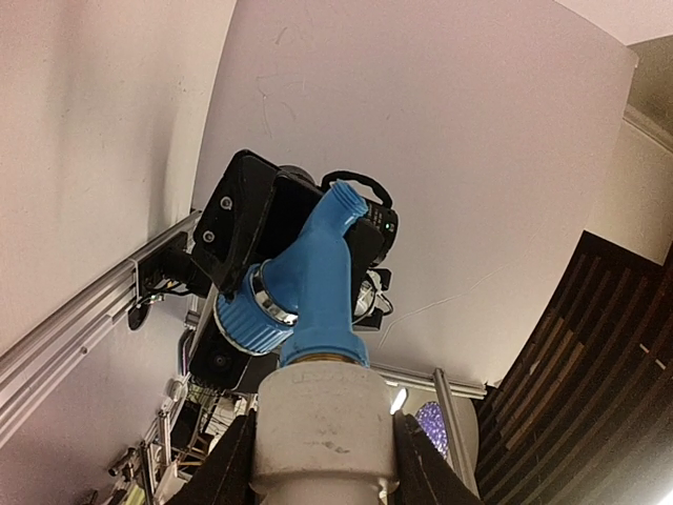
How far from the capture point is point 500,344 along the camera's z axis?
906 millimetres

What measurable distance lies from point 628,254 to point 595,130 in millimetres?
1411

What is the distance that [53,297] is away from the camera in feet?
1.211

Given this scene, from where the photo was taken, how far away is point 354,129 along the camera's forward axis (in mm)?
744

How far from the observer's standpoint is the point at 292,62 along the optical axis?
699 mm

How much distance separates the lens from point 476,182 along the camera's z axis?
2.492ft

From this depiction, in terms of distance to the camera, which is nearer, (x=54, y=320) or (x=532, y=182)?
(x=54, y=320)

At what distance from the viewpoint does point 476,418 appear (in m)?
2.728

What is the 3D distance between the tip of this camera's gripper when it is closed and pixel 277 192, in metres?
0.125

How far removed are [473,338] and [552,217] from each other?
0.385 meters

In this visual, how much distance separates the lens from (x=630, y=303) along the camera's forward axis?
145.1 cm

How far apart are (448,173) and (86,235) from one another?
70.8 centimetres

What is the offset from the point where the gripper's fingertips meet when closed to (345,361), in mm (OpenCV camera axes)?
(5, -19, 6)

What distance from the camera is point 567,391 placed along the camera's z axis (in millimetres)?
1758

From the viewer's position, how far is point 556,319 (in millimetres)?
2128

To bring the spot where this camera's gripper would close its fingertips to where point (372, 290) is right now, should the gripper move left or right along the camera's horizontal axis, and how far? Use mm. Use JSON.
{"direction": "right", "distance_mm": 61}

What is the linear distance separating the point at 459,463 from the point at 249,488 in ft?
2.550

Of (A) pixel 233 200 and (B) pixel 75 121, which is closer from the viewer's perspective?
(A) pixel 233 200

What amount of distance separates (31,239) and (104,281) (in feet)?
0.637

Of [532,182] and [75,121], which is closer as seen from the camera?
[75,121]

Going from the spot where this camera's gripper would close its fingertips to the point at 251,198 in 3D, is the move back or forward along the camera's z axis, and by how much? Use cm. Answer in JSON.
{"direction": "forward", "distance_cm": 6.9}

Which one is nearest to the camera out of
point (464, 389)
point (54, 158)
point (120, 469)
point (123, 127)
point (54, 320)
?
point (54, 158)

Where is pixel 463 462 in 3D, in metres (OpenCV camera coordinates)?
(0.300, 0.478, 0.655)

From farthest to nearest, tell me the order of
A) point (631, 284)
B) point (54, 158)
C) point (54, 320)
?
point (631, 284) → point (54, 320) → point (54, 158)

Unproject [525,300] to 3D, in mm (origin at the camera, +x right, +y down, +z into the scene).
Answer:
(529, 144, 853)

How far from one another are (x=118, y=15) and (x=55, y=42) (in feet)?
0.356

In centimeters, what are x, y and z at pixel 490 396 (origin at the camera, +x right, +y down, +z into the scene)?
(140.1, 128.6, 268.1)
